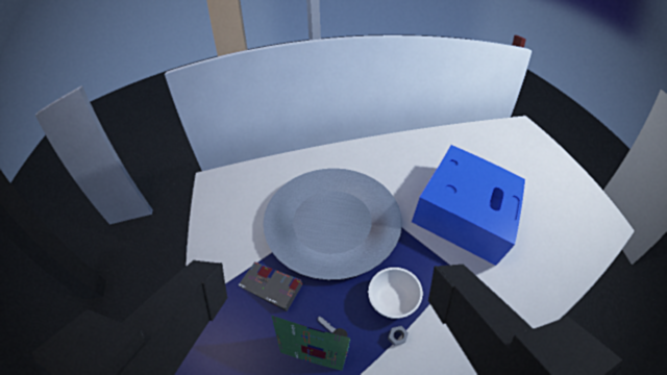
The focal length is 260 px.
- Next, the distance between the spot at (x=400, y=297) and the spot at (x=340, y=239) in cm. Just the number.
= 14.9
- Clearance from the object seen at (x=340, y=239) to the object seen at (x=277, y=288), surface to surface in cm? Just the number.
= 0.9
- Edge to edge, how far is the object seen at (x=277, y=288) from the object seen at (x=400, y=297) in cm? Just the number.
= 10.6
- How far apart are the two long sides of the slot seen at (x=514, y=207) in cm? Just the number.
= 1.8
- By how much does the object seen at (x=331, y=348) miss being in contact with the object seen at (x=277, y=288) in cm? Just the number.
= 3.7
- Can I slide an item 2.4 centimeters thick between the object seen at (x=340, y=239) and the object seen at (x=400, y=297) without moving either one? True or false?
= false
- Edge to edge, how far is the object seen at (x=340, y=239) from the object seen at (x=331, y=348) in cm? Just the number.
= 9.6
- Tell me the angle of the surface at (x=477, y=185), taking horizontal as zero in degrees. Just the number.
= 0
